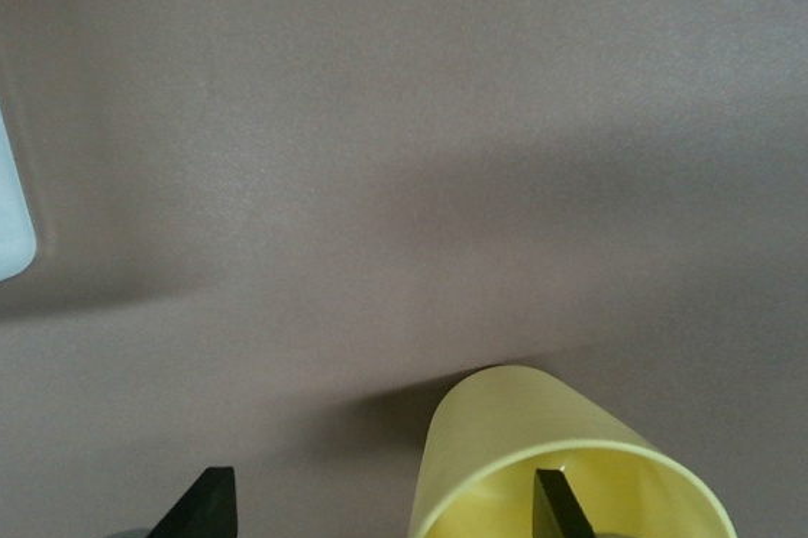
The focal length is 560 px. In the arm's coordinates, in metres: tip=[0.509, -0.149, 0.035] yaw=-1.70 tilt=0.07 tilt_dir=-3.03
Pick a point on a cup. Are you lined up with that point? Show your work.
Cup: pixel (508, 420)
Going straight down, the gripper lands at: (388, 448)
Error right in the image ~ 0.033 m
Error up in the image ~ 0.034 m
Image right, in the arm's axes = (cos(yaw), sin(yaw)) = (cos(-1.70), sin(-1.70)) = (-0.129, -0.992)
Image up, in the arm's axes = (-sin(yaw), cos(yaw)) = (0.992, -0.129)
Move = error right * image right + error up * image up = 0.033 * (-0.129, -0.992) + 0.034 * (0.992, -0.129) = (0.029, -0.037) m
New position = tip + move = (0.509, -0.149) + (0.029, -0.037) = (0.538, -0.186) m
Length of the move = sqrt(0.029**2 + (-0.037)**2) = 0.047 m
Lined up (within 0.02 m)? 0.047 >= 0.02, so no
